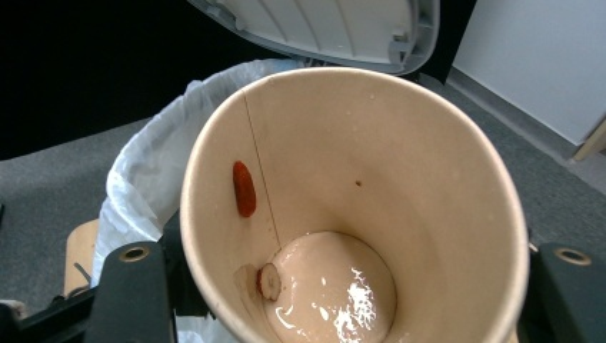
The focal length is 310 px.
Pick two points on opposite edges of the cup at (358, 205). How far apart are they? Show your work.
Physical span ≈ 7.5 cm
Endpoints: (180, 205), (519, 205)
Apparent span = 519 - 180 = 339 px
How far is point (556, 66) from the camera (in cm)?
123.2
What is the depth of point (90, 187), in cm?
133.7
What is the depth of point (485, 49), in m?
1.49
